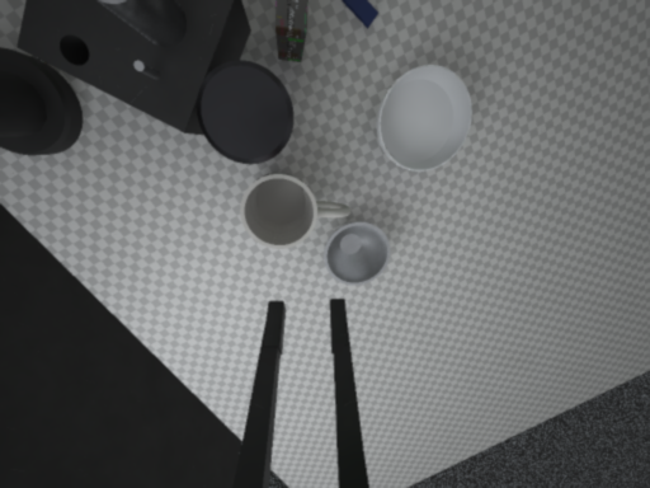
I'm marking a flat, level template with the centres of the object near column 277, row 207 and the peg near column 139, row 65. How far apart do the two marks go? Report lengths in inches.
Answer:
6 in.
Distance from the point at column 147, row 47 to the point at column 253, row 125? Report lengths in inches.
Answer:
4 in.
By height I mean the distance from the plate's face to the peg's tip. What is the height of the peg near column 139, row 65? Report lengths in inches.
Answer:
1 in.
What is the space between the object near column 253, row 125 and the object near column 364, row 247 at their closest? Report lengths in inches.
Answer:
4 in.
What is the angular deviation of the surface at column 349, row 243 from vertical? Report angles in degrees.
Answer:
89°.
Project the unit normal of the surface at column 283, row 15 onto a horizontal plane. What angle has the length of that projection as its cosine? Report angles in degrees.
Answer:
89°.
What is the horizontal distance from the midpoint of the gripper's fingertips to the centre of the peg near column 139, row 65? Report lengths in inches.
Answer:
6 in.
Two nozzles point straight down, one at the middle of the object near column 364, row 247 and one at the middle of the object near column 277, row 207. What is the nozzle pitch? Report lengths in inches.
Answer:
4 in.
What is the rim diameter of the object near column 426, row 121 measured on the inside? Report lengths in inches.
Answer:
4 in.
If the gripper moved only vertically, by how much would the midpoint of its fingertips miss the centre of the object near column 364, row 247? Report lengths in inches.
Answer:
3 in.
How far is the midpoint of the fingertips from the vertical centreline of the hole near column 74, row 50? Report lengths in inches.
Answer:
8 in.
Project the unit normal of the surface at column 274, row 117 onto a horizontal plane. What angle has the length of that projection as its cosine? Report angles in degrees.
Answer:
90°.
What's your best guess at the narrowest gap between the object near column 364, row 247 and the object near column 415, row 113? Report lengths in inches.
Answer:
3 in.
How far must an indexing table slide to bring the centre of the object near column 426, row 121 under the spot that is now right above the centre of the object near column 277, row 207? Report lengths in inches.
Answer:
7 in.
